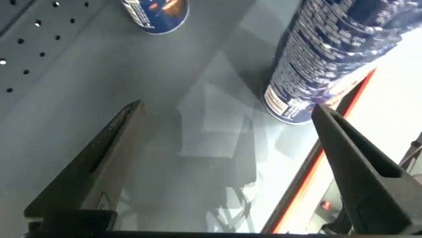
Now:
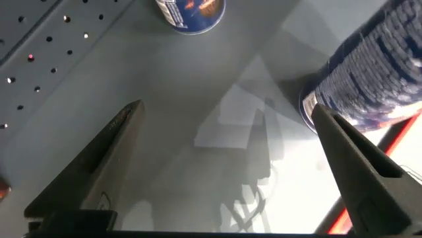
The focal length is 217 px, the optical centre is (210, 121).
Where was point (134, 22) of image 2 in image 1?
[105, 25]
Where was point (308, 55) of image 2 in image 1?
[264, 49]
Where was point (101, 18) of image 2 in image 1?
[72, 21]
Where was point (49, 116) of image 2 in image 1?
[23, 116]
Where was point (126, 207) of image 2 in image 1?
hidden
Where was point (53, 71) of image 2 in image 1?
[26, 72]
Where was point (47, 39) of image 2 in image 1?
[19, 41]
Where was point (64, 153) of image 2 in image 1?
[40, 151]
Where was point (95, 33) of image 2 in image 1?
[68, 36]
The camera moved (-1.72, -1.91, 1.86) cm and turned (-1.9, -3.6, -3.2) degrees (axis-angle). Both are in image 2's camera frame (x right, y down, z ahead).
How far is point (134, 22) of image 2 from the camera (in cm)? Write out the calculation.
Same point in image 1: (105, 25)
Lens distortion: small
Without the rotation = (105, 25) rotated by (1.9, 3.6, 3.2) degrees = (125, 14)
Disparity in x = 125 − 134 = -9 px, too small to triangulate
Depth by eye ≈ 23.4 cm
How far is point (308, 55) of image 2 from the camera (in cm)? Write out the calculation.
Same point in image 1: (264, 49)
Lens distortion: small
Without the rotation = (264, 49) rotated by (1.9, 3.6, 3.2) degrees = (284, 43)
Disparity in x = 284 − 308 = -24 px
Pixels from centre = 284 − 210 = 74 px
Depth = (focal length × move right − pixels from centre × move ahead) / disparity = (217 × (-1.72) − 74 × 1.86) / (-24) = (-373.24 − 137.64) / (-24) = -510.88 / (-24) = 21.3 cm
